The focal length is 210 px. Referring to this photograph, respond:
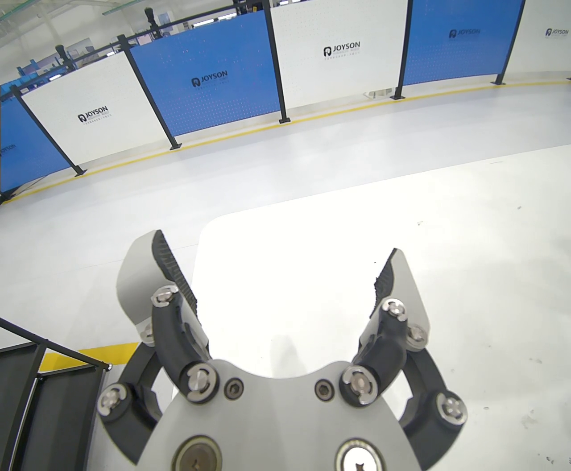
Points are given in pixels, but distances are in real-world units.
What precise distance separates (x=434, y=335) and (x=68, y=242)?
2.566m

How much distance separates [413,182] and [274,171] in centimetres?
159.4

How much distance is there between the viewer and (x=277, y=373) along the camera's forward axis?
0.237 m

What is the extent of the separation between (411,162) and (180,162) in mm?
2316

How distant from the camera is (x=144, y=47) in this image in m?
1.945

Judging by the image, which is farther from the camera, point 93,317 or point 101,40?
point 101,40

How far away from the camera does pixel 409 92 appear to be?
8.331ft

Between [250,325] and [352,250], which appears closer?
[250,325]

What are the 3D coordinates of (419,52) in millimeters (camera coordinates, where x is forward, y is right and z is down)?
(2179, 1577, -2092)

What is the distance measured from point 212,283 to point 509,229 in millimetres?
470

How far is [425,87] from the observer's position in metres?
2.517

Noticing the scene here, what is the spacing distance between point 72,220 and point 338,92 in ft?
10.481

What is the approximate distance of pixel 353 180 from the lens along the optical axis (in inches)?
63.34

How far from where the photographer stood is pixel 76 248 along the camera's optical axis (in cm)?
172.0

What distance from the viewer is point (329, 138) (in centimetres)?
213.3

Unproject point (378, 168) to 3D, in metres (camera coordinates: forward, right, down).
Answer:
(1.648, 0.785, -0.565)

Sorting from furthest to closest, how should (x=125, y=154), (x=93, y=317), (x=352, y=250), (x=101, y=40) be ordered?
(x=101, y=40) > (x=125, y=154) > (x=93, y=317) > (x=352, y=250)

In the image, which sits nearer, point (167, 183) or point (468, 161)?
point (468, 161)

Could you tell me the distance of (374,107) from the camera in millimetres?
2477

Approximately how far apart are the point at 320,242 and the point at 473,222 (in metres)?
0.248

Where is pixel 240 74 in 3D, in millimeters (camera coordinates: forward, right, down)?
(2198, -394, -1769)

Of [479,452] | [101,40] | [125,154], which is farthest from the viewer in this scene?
[101,40]

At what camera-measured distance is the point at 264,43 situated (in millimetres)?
2023
